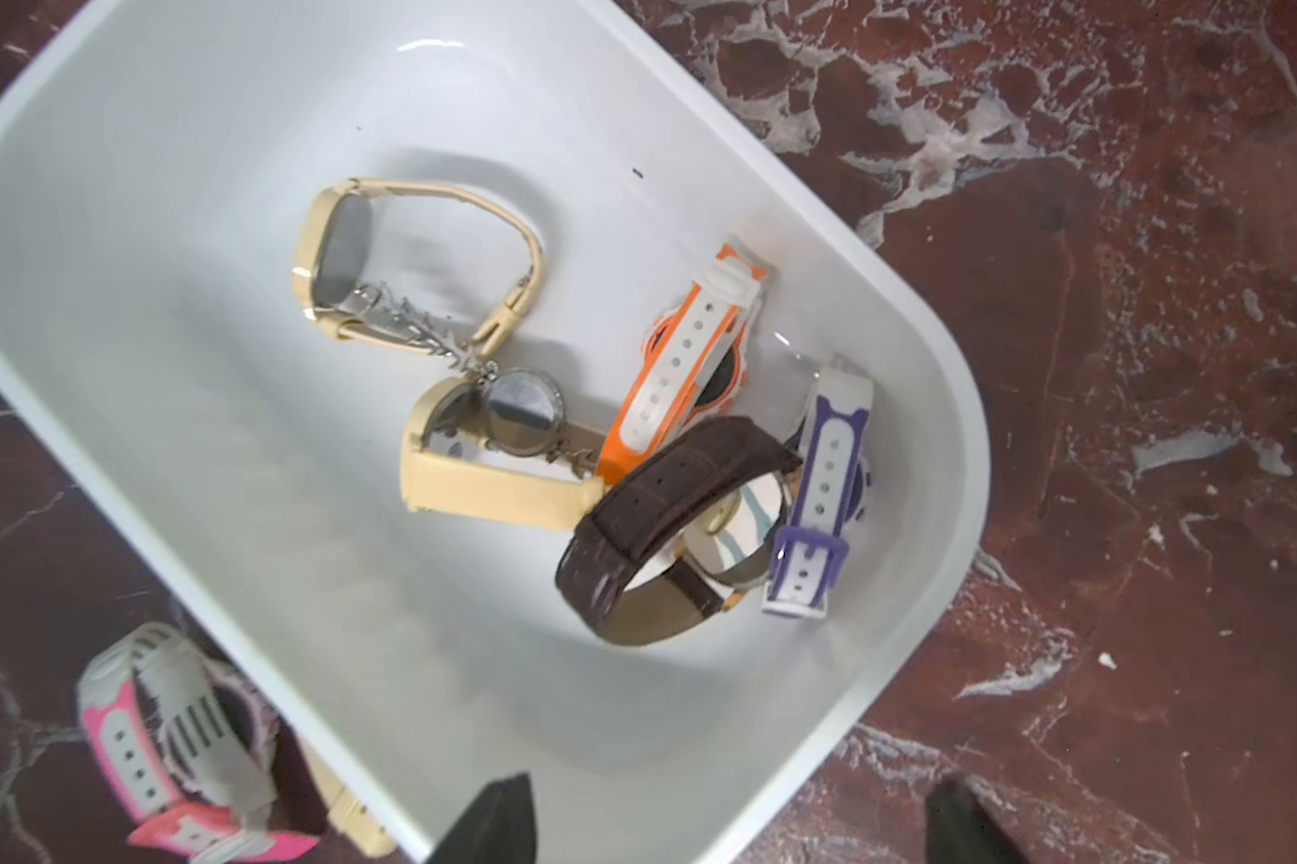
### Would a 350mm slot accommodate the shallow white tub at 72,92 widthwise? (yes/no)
Yes

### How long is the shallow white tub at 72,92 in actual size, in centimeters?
Best guess, 24.8cm.

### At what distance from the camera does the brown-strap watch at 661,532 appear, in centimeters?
16.5cm, roughly.

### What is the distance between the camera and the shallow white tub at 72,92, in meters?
The camera is 0.178m from the shallow white tub at 72,92.

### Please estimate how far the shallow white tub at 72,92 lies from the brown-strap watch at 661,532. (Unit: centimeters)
About 18.4cm apart.

